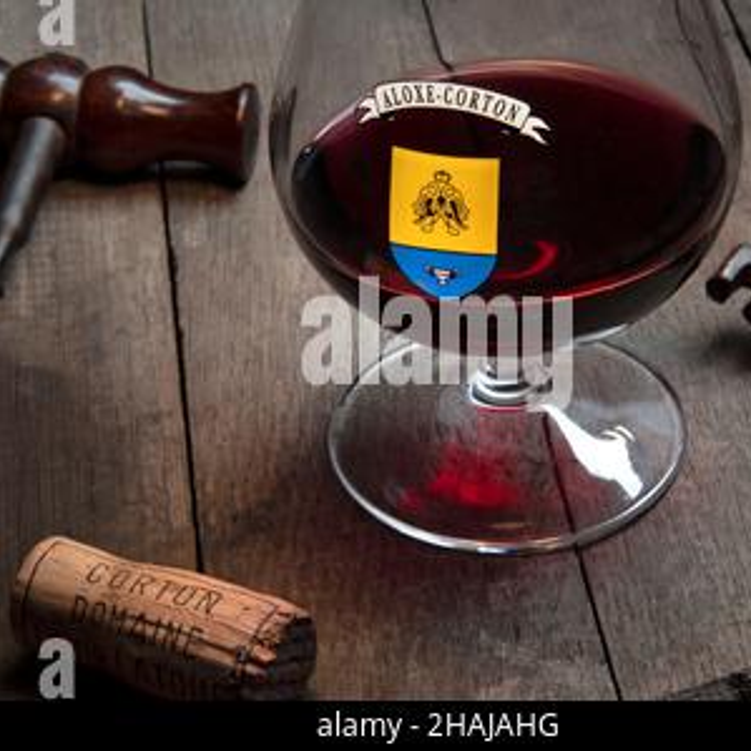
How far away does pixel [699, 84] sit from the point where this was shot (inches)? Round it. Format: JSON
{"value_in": 23}
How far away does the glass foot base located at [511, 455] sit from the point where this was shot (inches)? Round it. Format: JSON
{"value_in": 24}
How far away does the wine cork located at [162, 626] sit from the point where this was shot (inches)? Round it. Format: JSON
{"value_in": 22}
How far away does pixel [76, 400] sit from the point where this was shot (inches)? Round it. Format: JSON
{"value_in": 24}
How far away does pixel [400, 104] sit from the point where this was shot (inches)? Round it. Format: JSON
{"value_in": 23}
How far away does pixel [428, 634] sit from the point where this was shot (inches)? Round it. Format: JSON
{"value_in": 22}
